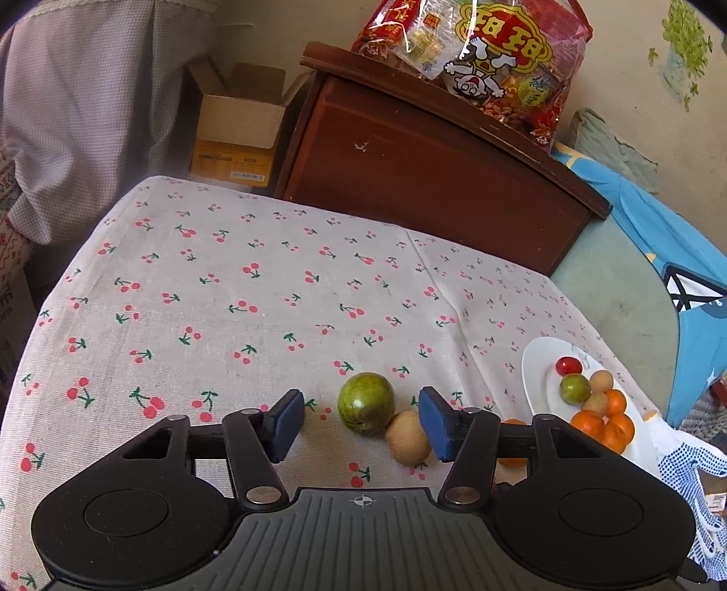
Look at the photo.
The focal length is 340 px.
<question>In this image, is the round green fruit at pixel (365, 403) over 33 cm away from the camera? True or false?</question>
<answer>False.</answer>
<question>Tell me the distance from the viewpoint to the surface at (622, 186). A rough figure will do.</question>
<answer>I'd estimate 39 cm.</answer>
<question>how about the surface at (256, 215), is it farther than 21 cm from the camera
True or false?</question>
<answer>True.</answer>
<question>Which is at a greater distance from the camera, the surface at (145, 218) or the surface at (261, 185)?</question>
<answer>That's the surface at (261, 185).</answer>
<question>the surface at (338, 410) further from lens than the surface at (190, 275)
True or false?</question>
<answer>False.</answer>
